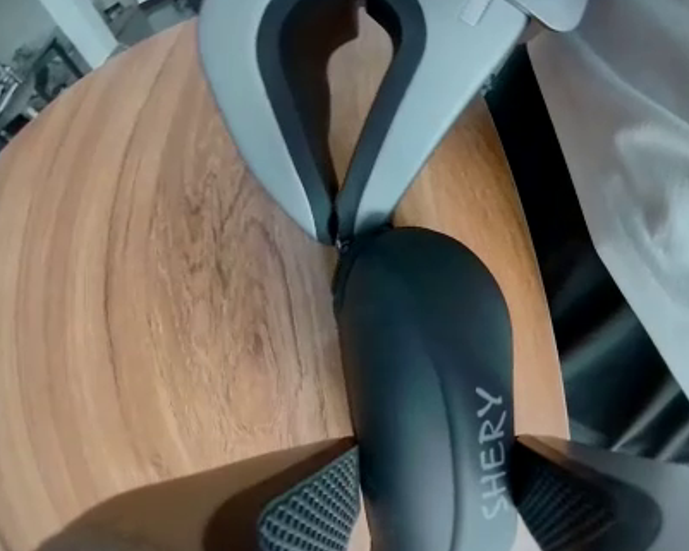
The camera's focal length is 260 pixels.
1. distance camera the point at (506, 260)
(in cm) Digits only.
13.6
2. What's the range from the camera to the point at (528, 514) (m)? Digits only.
0.048
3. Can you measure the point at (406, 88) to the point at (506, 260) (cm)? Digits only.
11.4
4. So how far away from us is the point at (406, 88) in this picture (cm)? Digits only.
6.9
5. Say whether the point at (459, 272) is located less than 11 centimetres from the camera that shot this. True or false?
True
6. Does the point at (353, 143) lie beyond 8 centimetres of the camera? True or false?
True
